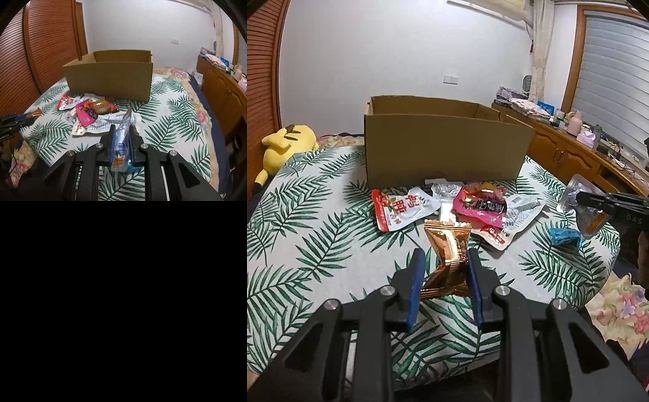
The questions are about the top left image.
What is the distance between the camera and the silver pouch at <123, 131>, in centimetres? About 10.7cm
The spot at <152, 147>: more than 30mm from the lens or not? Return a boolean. True
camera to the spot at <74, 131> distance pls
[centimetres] About 20.6cm
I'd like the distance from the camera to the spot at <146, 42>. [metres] About 1.599m
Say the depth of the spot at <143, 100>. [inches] About 11.2in
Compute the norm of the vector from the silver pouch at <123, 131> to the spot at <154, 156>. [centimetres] About 5.0cm
